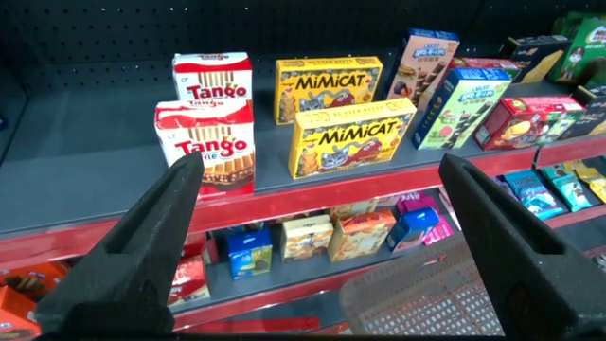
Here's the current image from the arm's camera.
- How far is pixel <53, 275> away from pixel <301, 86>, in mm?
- It comes to 680 millimeters.
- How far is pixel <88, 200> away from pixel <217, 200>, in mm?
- It comes to 172 millimeters.
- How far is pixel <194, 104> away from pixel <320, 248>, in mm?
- It comes to 590 millimeters.
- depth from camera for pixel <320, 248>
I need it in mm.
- The camera is 834 millimeters from pixel <320, 248>.
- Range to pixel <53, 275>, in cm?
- The camera is 68.3 centimeters from pixel <53, 275>.
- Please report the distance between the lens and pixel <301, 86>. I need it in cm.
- I'd say 50.6 centimeters.
